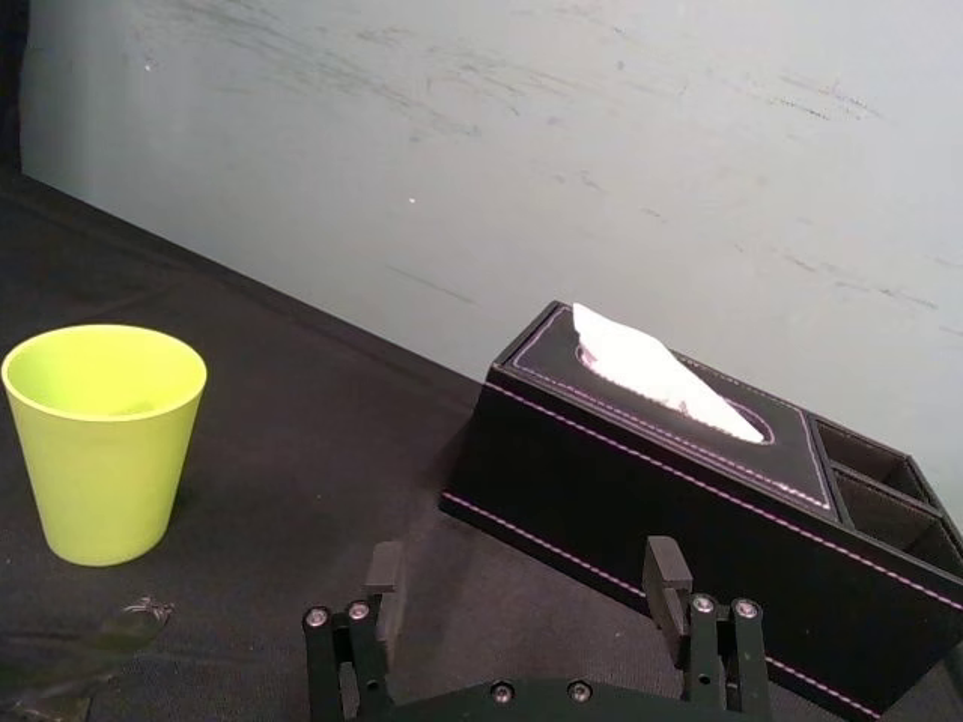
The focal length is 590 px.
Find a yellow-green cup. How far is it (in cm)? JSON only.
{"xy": [106, 442], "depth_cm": 19.8}
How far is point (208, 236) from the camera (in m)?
0.814
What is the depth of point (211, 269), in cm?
47.9
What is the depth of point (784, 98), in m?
0.541
